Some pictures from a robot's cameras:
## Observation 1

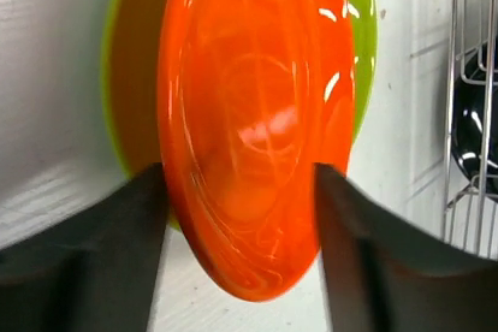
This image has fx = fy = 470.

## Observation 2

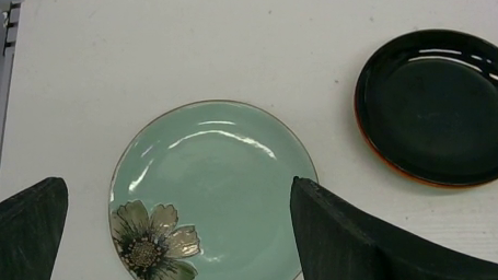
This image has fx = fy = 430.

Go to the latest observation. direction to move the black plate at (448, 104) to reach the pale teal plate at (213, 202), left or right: left
